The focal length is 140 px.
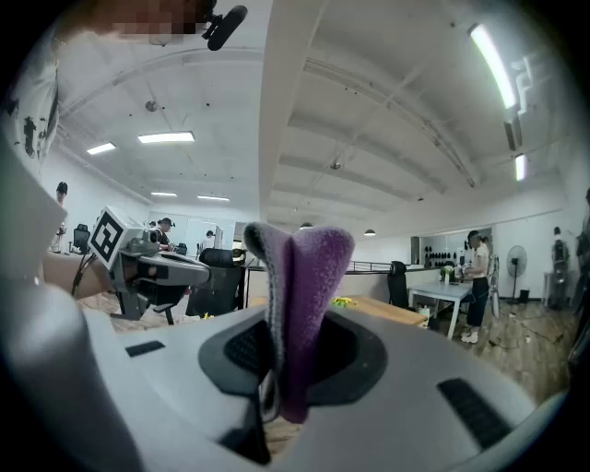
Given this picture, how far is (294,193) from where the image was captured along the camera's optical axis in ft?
16.050

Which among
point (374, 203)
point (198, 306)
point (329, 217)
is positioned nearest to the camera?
point (198, 306)

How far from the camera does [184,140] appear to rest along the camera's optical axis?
167.3 centimetres

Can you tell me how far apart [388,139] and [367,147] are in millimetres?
490

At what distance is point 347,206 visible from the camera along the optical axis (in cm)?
560.9

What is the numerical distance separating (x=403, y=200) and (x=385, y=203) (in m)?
0.710

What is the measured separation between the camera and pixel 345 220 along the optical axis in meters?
7.082

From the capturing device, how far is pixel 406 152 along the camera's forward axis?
247.0 centimetres

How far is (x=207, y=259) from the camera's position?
3.972 feet

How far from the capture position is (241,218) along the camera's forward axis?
539.8cm

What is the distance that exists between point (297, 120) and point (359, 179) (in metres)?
2.643

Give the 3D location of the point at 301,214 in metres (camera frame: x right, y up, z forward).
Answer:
(0.303, 0.877, 6.575)

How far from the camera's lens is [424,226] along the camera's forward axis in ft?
13.515

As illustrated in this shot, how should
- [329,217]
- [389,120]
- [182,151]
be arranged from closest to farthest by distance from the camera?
[389,120] → [182,151] → [329,217]

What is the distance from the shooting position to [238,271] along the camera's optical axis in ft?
4.097

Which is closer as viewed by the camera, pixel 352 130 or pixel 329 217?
pixel 352 130

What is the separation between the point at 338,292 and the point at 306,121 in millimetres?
2919

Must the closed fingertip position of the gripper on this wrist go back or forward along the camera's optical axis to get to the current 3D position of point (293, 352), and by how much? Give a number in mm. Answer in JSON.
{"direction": "back", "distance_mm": 37}

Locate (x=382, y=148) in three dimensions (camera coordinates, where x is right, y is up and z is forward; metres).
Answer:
(1.985, 1.924, 2.597)

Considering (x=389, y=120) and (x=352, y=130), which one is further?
(x=352, y=130)

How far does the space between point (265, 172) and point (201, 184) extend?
14.617 feet

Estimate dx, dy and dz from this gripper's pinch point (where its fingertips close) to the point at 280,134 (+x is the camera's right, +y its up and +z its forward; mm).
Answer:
(-125, 929, 971)

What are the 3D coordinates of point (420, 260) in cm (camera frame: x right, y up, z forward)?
(543.9, -120.9, 476.0)

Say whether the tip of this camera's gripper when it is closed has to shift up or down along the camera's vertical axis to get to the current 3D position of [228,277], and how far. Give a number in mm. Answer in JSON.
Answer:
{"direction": "down", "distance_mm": 367}

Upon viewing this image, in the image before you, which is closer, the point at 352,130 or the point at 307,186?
the point at 352,130

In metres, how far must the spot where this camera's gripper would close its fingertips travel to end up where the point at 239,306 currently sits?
1.351

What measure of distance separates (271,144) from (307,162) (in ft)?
8.952
